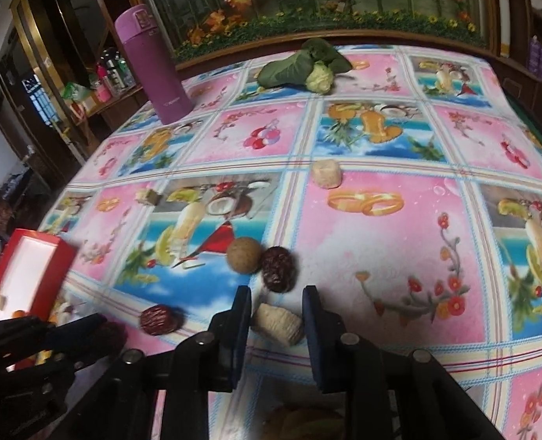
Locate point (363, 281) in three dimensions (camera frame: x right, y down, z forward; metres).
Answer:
(0.052, 0.034, 0.125)

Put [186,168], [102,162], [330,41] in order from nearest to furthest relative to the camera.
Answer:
[186,168], [102,162], [330,41]

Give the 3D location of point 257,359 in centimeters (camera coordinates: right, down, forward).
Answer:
(-0.8, 7.4, 11.2)

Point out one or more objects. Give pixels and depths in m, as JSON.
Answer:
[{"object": "round tan fruit", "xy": [242, 255], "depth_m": 0.135}]

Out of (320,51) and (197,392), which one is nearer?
(197,392)

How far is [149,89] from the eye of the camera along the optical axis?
323mm

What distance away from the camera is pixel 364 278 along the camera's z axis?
127 mm

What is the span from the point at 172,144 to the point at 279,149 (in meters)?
0.171

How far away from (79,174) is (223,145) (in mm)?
339

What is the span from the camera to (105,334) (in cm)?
12.0

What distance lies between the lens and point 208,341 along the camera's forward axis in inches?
2.90

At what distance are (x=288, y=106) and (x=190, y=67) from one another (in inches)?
47.05

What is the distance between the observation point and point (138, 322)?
14.2cm

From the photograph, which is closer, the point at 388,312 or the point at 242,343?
the point at 242,343

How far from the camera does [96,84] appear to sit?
1.249 metres

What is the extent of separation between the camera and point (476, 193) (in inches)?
5.46

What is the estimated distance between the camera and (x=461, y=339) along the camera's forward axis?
0.086 metres

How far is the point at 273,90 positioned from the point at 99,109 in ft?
5.429
